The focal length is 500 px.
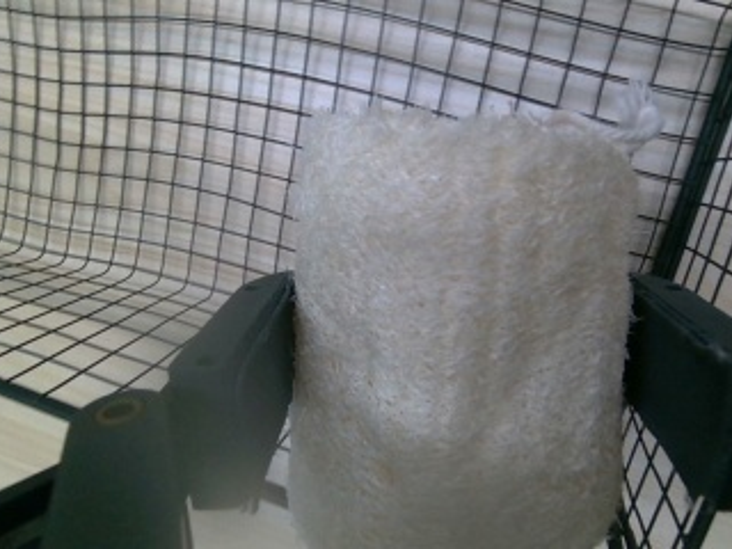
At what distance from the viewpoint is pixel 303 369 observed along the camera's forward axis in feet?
0.296

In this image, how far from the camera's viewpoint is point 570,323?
0.077m

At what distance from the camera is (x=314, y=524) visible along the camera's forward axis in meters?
0.089

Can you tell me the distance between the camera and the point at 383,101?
17.5 cm

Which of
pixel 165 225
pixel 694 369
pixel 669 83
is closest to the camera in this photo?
pixel 694 369

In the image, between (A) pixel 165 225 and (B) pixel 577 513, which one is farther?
(A) pixel 165 225

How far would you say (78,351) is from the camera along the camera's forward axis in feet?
0.824

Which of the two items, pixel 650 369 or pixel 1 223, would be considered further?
pixel 1 223

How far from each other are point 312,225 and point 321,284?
0.010 m

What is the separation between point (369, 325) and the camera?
0.263 ft

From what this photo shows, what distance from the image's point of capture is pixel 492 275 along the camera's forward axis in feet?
0.244

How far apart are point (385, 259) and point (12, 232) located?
0.242 meters

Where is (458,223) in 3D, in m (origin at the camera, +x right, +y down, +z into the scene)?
(0.014, -0.008, 0.074)

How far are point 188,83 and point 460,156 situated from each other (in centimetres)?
16.2

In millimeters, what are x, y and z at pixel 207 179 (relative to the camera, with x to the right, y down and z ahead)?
(-63, -38, 207)

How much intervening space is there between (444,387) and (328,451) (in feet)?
0.081

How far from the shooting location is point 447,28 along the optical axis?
16.2 centimetres
